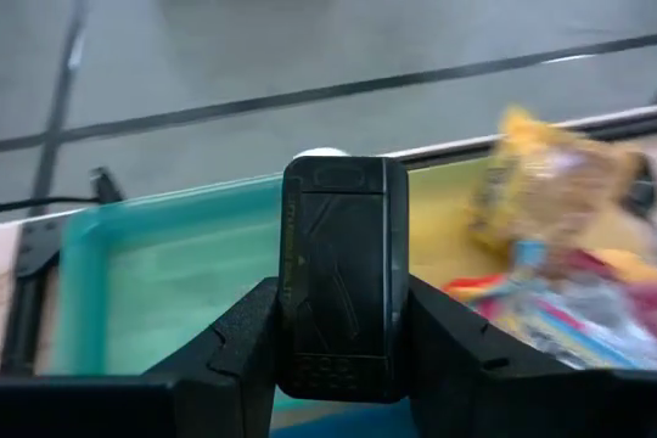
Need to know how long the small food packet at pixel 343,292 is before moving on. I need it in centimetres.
About 5.5 cm.
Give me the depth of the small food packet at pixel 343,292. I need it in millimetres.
About 87 mm.
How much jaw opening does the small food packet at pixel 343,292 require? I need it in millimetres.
About 29 mm.
